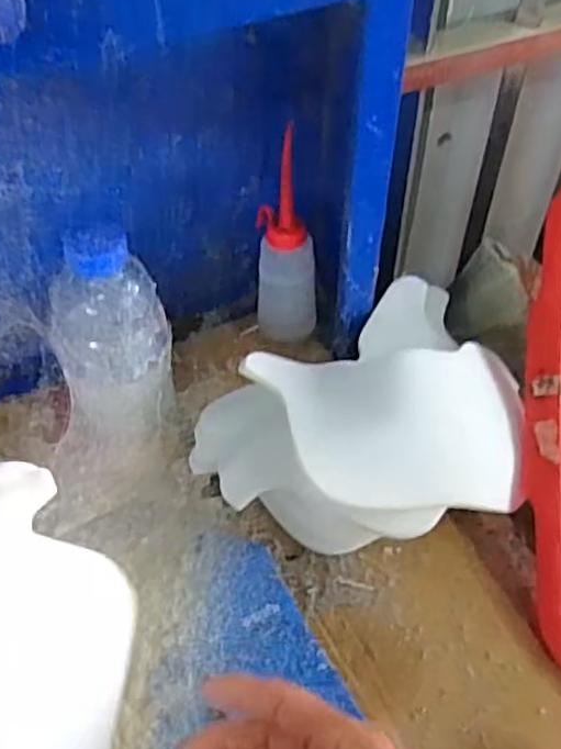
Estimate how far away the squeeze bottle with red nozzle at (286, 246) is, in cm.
58.9
